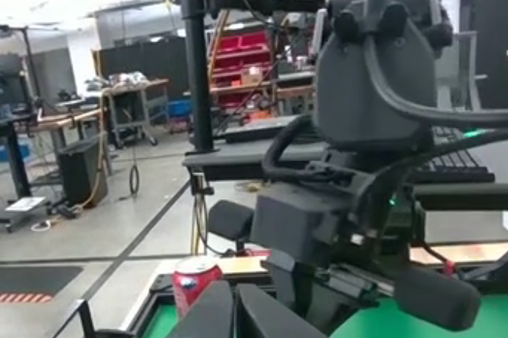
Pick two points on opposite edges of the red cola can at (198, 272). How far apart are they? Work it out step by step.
Real size ~ 6.8 cm
Endpoints: (174, 296), (213, 259)
Apparent size = sqrt((213 - 174)**2 + (296 - 259)**2) = 54 px
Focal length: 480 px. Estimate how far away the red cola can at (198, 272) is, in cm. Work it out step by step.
Depth = focal length * real size / apparent size = 480 * 6.8 / 54 = 60.4 cm
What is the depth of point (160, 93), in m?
5.821
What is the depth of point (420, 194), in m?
0.932
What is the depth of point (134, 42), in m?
5.630
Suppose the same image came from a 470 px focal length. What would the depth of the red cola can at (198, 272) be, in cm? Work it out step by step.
Depth = focal length * real size / apparent size = 470 * 6.8 / 54 = 59.2 cm
